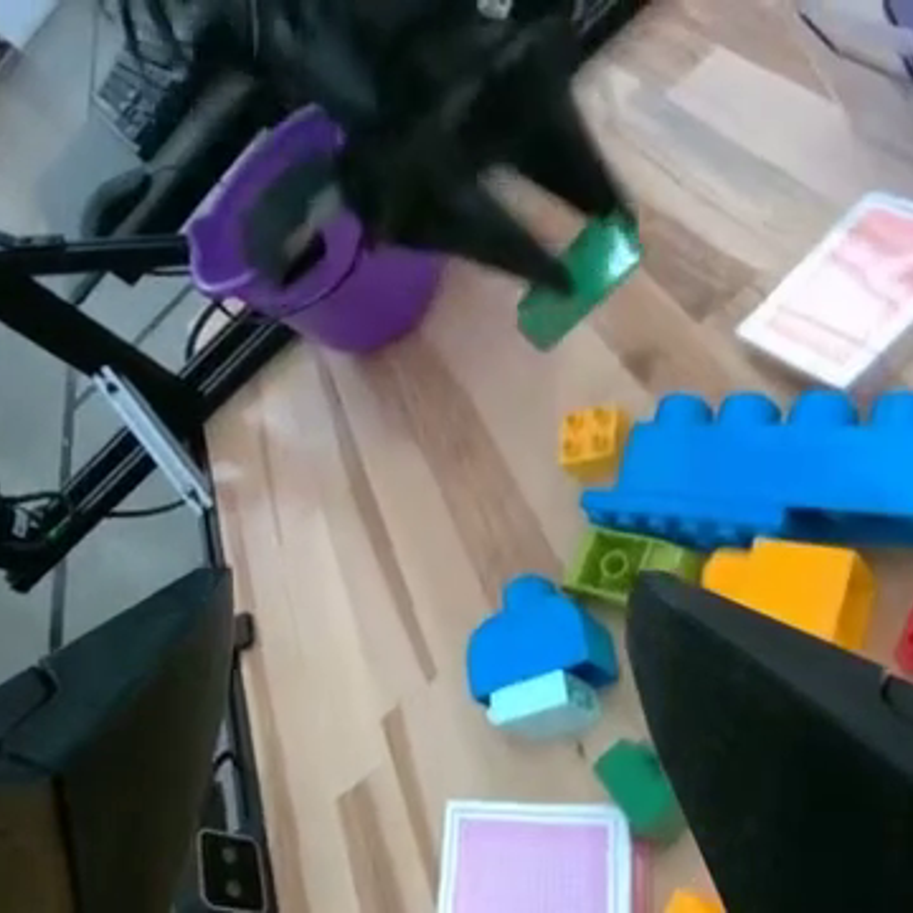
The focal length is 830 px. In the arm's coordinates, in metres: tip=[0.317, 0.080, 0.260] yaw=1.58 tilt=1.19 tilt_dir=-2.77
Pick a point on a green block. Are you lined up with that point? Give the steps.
Green block: pixel (599, 257)
Spot straight below the gripper: right of the image
Offset right in the image ≈ 0.000 m
Offset up in the image ≈ 0.194 m
Image right, in the arm's axes = (cos(yaw), sin(yaw)) = (cos(1.58), sin(1.58)) = (-0.009, 1.000)
Image up, in the arm's axes = (-sin(yaw), cos(yaw)) = (-1.000, -0.009)
Move = offset right × image right + offset up × image up = 0.000 × (-0.009, 1.000) + 0.194 × (-1.000, -0.009) = (-0.194, -0.002) m
New position = tip + move = (0.317, 0.080) + (-0.194, -0.002) = (0.123, 0.078) m
Length of the move = √((-0.194)² + (-0.002)²) = 0.194 m
Lined up (within 0.02 m)? 0.194 ≥ 0.02, so no
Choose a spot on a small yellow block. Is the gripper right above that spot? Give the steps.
Small yellow block: pixel (594, 427)
Spot straight below the gripper: right of the image
Offset right in the image ≈ -0.066 m
Offset up in the image ≈ 0.239 m
Image right, in the arm's axes = (cos(yaw), sin(yaw)) = (cos(1.58), sin(1.58)) = (-0.009, 1.000)
Image up, in the arm's axes = (-sin(yaw), cos(yaw)) = (-1.000, -0.009)
Move = offset right × image right + offset up × image up = -0.066 × (-0.009, 1.000) + 0.239 × (-1.000, -0.009) = (-0.238, -0.068) m
New position = tip + move = (0.317, 0.080) + (-0.238, -0.068) = (0.079, 0.012) m
Length of the move = √((-0.238)² + (-0.068)²) = 0.248 m
Lined up (within 0.02 m)? 0.248 ≥ 0.02, so no
